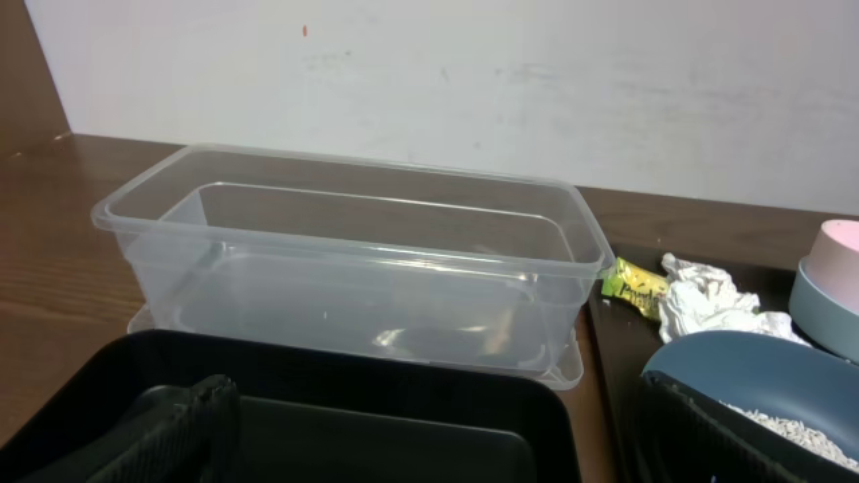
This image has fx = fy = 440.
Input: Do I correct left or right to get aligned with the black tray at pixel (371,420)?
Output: left
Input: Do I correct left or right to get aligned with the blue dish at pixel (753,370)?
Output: right
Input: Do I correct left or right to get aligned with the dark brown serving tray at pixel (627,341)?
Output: right
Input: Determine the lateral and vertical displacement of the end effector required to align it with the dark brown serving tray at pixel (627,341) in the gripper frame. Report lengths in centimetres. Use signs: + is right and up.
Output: (16, -15)
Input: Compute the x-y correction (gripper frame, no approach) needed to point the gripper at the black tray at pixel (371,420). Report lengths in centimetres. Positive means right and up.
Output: (-4, -15)
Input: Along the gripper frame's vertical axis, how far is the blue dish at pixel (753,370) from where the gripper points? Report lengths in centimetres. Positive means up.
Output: -14
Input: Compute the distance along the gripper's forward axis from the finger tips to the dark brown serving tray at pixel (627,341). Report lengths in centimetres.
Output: 21
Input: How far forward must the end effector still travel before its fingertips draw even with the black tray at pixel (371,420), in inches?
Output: 5
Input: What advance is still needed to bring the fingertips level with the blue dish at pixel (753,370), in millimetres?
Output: 156
